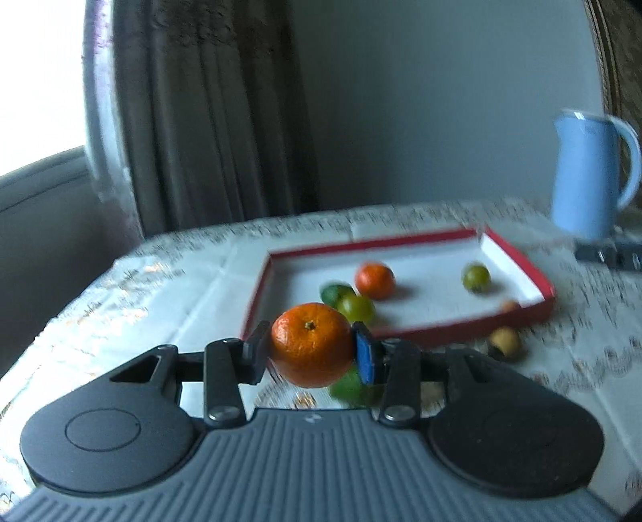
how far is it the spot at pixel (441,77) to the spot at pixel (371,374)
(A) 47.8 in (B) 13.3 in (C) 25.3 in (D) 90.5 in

A

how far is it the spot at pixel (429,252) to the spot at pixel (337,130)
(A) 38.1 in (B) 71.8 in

A

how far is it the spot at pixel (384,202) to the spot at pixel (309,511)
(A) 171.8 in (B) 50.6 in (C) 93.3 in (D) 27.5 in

B

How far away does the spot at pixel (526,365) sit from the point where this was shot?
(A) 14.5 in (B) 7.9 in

B

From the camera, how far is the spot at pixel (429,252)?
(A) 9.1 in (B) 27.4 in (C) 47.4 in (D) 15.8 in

D

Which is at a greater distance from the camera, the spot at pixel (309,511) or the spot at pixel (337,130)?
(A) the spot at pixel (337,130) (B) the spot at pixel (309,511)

A

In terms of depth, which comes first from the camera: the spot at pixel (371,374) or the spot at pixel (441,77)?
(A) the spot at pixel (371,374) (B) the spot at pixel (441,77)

A

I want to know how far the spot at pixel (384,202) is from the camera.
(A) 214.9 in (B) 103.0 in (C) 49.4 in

C

